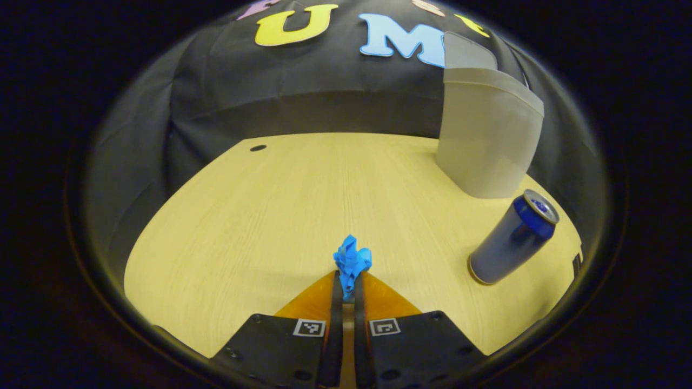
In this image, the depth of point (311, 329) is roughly 5.8 cm.
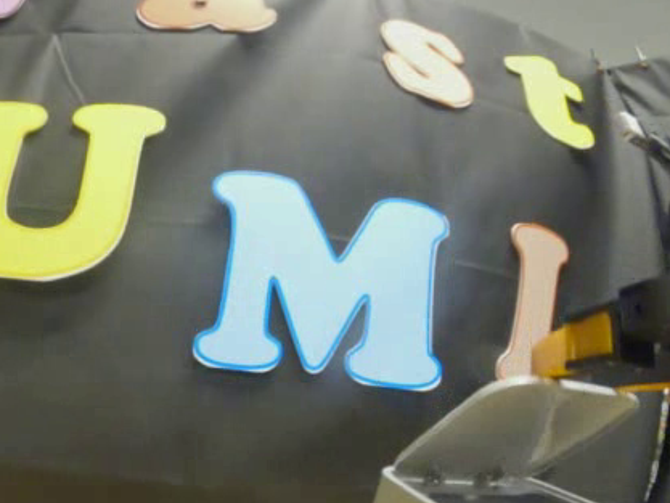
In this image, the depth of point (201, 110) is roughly 80.4 cm.
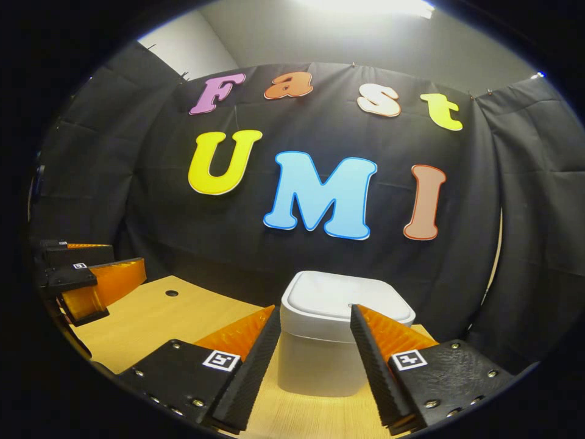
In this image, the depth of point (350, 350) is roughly 21.0 cm.
